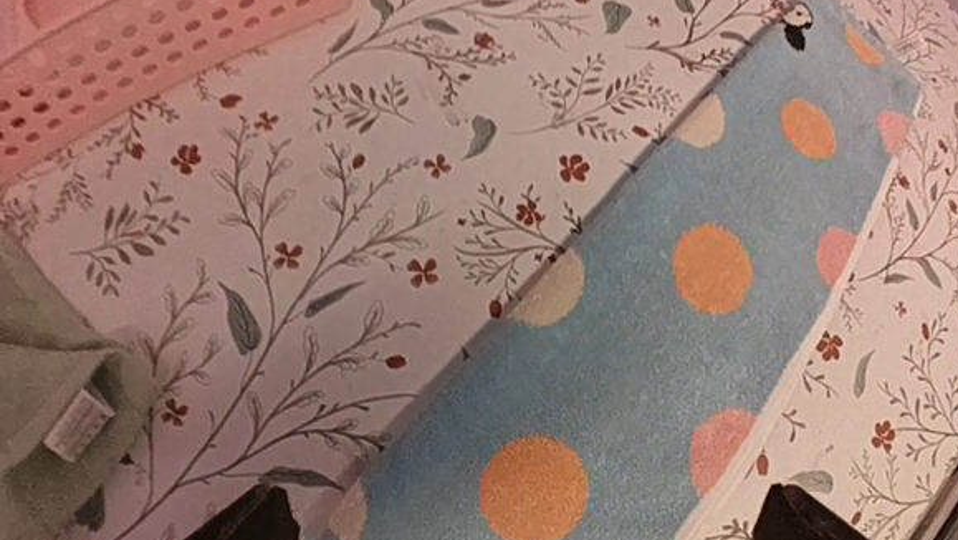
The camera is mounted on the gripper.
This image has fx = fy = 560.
Prompt: How should the gripper move sideways to get away from the sage green cloth @ column 53, row 353: to the left or to the right?
Response: Right.

Prompt: Does the gripper move toward the small soft blue spotted towel @ column 598, row 411 when it travels right?
Response: Yes.

